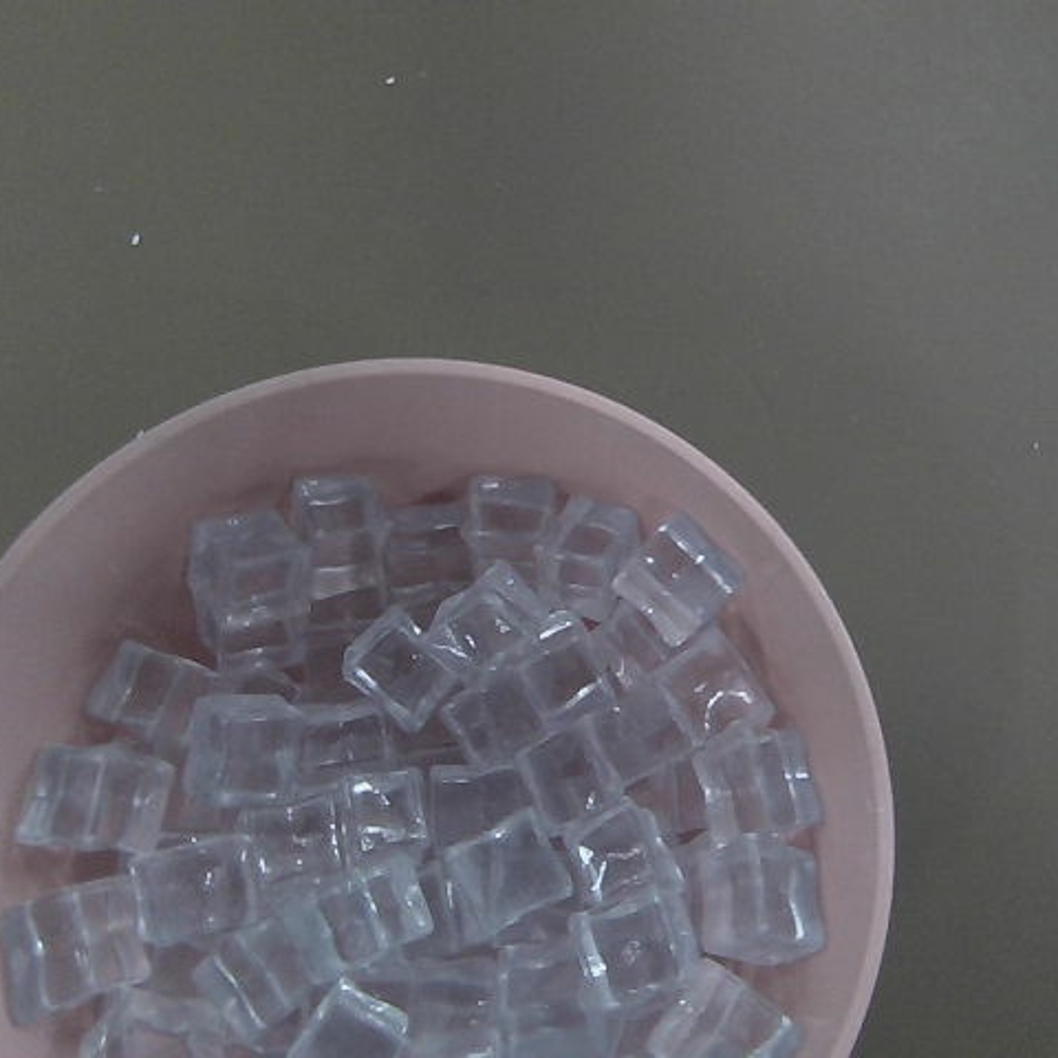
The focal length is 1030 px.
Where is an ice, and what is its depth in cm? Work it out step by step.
Position in the image: (95, 794)
Endpoints: (90, 848), (100, 745)
Span in pixels = √((100 - 90)² + (848 - 745)²) = 103 px
Real span ≈ 2.3 cm
Depth = focal length × real span / span in pixels = 1030 × 2.3 / 103 = 23.0 cm
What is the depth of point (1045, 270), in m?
0.354
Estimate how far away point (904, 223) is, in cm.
34.8
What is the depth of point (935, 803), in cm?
32.3
